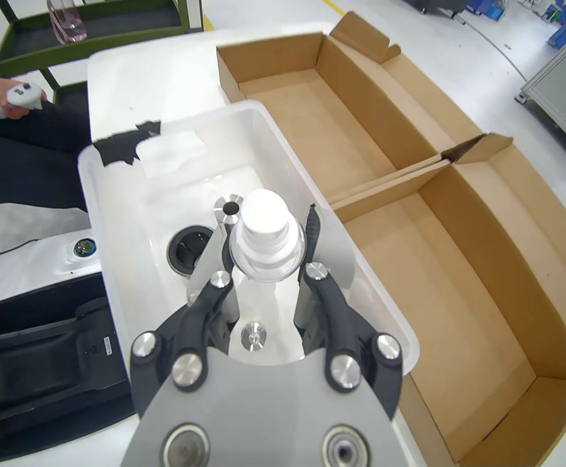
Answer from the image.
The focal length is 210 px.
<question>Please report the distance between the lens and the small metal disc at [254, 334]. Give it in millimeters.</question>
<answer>The depth is 236 millimeters.</answer>
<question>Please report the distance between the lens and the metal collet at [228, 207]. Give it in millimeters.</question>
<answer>The depth is 237 millimeters.</answer>
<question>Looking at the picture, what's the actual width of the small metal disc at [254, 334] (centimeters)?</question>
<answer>Roughly 3 centimeters.</answer>
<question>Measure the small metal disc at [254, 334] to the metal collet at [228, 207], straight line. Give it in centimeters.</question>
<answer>Around 15 centimeters.</answer>
